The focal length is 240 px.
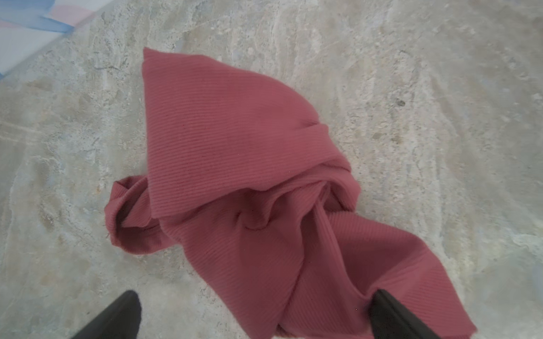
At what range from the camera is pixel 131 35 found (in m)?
0.232

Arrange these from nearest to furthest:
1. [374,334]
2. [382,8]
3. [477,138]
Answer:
[374,334] → [477,138] → [382,8]

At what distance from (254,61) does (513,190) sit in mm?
203

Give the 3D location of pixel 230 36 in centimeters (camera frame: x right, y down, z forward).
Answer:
(-3.8, -11.3, 21.3)

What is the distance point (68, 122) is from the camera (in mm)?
228

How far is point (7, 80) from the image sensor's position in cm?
25.0

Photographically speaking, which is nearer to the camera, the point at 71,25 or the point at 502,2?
the point at 502,2

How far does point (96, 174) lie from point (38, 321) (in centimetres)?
13.3

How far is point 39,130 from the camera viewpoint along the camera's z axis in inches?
9.16

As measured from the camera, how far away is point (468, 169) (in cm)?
17.1

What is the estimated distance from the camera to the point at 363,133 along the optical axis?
0.606 feet

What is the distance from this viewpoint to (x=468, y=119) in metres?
0.175

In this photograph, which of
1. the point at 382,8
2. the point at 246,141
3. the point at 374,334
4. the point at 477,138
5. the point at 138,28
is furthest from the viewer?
the point at 138,28

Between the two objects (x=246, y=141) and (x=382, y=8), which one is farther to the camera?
(x=382, y=8)

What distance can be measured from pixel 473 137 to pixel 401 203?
6.4 centimetres

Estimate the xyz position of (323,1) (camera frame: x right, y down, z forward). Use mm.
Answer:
(43, -134, 204)

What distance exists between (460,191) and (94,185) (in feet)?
0.976

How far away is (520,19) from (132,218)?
1.016 feet

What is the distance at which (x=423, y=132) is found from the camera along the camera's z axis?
179 mm

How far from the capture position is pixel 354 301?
0.314 feet

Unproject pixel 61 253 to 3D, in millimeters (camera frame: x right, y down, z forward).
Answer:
(-195, 73, 210)

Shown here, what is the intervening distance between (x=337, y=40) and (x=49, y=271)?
1.052 ft

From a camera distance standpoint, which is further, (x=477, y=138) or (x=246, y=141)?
(x=477, y=138)
